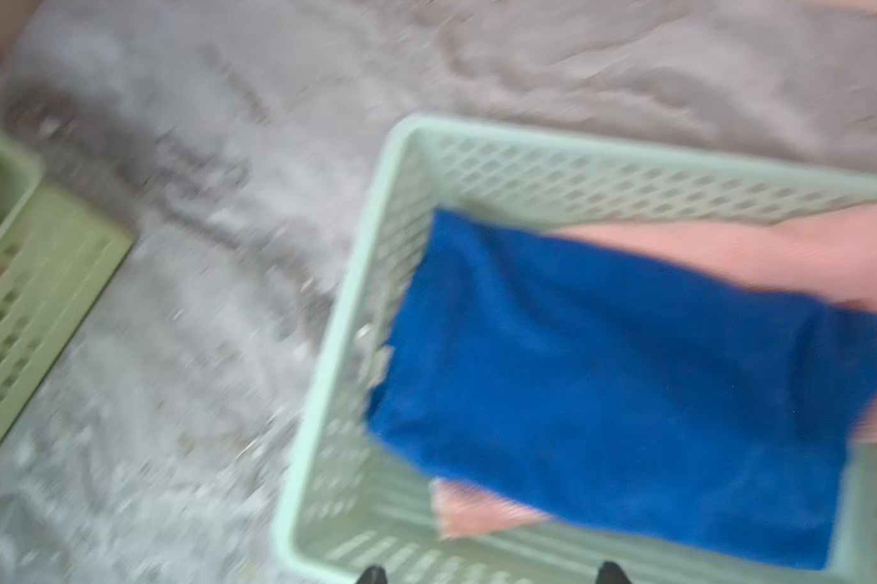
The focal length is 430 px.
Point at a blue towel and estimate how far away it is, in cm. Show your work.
Position in the image: (648, 399)
Opposite edges: (390, 339), (846, 445)
Apparent size = √((846 − 390)² + (445 − 339)²) = 468 px
Physical size ≈ 26.9 cm
Depth = focal length × physical size / apparent size = 430 × 26.9 / 468 = 24.7 cm
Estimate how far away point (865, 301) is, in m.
0.240
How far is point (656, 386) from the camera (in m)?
0.259
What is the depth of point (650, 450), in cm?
25.6
